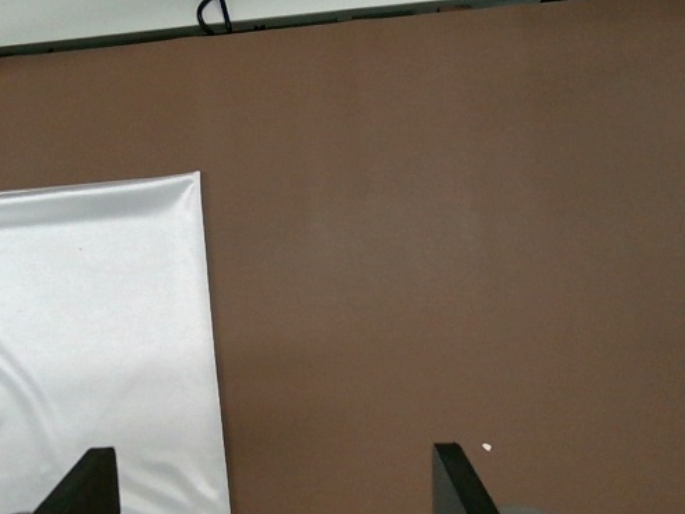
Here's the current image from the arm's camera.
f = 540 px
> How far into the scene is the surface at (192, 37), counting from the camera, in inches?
25.1 inches
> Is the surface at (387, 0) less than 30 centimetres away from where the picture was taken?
no
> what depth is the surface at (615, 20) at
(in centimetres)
66.9 centimetres
